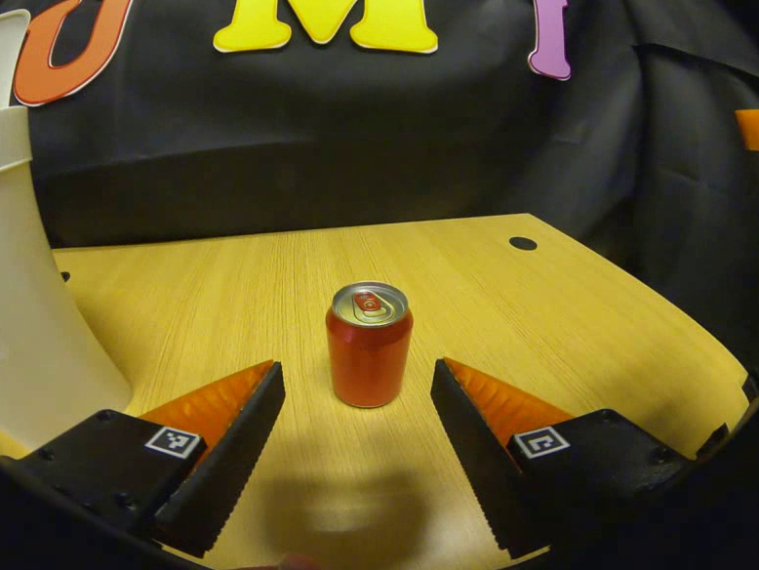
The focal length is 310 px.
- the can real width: 5.5 centimeters
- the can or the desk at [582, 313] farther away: the desk
